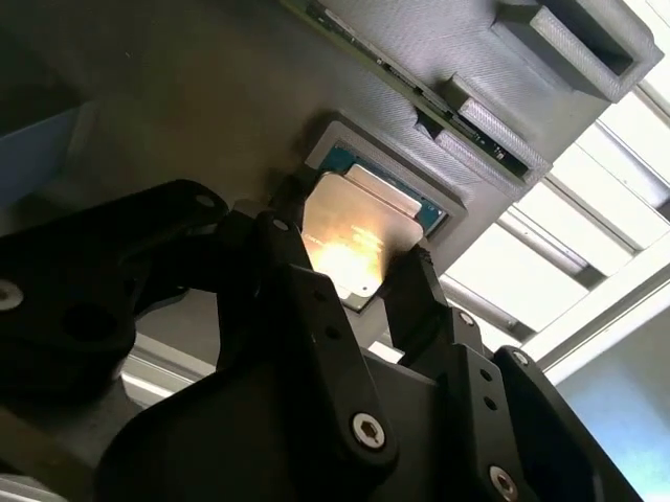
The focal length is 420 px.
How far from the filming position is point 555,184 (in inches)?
6.28

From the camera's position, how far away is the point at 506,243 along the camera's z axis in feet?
0.568

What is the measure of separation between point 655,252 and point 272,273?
0.565 ft

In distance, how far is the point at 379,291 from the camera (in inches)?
6.18

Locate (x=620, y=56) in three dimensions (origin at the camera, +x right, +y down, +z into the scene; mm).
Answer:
(76, -52, 109)

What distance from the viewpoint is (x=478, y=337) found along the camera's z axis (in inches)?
4.56

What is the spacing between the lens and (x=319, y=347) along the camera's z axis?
7.4 centimetres

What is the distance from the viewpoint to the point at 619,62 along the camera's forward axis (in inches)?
4.33

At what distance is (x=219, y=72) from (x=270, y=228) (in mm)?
58

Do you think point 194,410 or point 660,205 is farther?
point 660,205

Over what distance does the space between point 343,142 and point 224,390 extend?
90mm

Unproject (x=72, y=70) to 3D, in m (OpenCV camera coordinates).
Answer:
(-0.083, -0.057, 0.131)

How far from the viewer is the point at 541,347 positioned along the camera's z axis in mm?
205

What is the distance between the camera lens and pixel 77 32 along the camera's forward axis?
0.411 ft

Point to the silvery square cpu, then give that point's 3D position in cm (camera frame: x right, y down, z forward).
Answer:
(361, 224), at (1.0, -0.9, 14.4)

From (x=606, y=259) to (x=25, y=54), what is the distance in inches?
9.06

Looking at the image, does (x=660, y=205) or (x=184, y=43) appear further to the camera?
(x=660, y=205)

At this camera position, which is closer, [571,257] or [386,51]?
[386,51]
